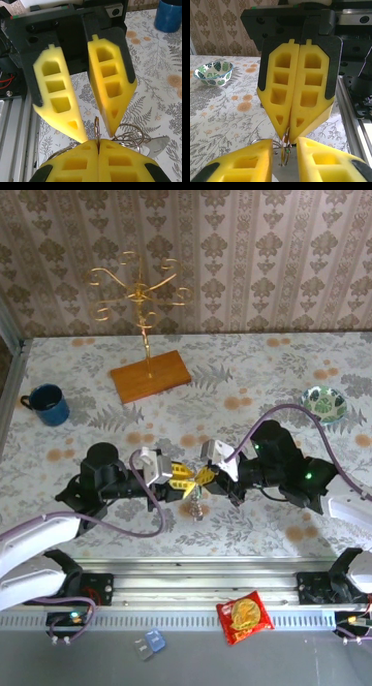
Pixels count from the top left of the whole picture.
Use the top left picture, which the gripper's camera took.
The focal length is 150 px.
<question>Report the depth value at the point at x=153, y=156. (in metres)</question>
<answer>0.253 m.</answer>
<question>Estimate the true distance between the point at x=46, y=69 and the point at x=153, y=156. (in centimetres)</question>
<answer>24.4 cm.</answer>
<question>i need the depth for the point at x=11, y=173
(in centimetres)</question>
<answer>25.7 cm.</answer>
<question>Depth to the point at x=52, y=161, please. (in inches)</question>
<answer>2.6 in.</answer>
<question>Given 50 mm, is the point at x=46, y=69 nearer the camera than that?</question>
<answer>No.</answer>
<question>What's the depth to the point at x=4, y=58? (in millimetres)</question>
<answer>332 mm.</answer>
